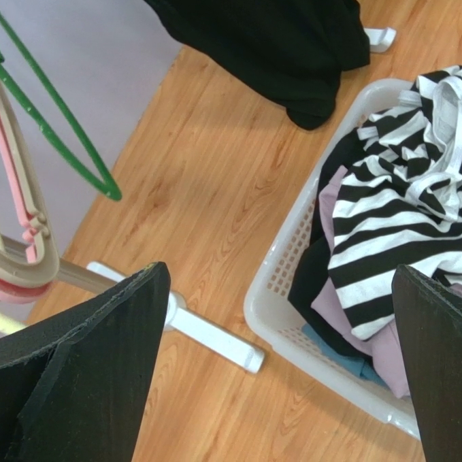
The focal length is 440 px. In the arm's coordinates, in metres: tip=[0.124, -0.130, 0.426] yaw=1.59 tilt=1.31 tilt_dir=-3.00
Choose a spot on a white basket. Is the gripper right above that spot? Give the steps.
White basket: pixel (275, 321)
Where the gripper would land: (435, 372)
Error right in the picture ≈ -0.162 m
Error up in the picture ≈ 0.054 m
Picture right, in the arm's axes = (cos(yaw), sin(yaw)) = (cos(1.59), sin(1.59)) = (-0.019, 1.000)
Picture up, in the arm's axes = (-sin(yaw), cos(yaw)) = (-1.000, -0.019)
Move = error right · picture right + error up · picture up = -0.162 · (-0.019, 1.000) + 0.054 · (-1.000, -0.019) = (-0.051, -0.163) m
Goal = tip + move = (0.124, -0.130) + (-0.051, -0.163) = (0.073, -0.293) m
Distance to move = √((-0.051)² + (-0.163)²) = 0.171 m
Lined up (within 0.02 m)? 0.171 ≥ 0.02, so no
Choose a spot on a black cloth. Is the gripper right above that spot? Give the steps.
Black cloth: pixel (311, 272)
Where the gripper would land: (435, 372)
Error right in the picture ≈ -0.104 m
Error up in the picture ≈ 0.098 m
Picture right, in the arm's axes = (cos(yaw), sin(yaw)) = (cos(1.59), sin(1.59)) = (-0.019, 1.000)
Picture up, in the arm's axes = (-sin(yaw), cos(yaw)) = (-1.000, -0.019)
Move = error right · picture right + error up · picture up = -0.104 · (-0.019, 1.000) + 0.098 · (-1.000, -0.019) = (-0.096, -0.106) m
Goal = tip + move = (0.124, -0.130) + (-0.096, -0.106) = (0.028, -0.236) m
Distance to move = √((-0.096)² + (-0.106)²) = 0.143 m
Lined up (within 0.02 m)? 0.143 ≥ 0.02, so no
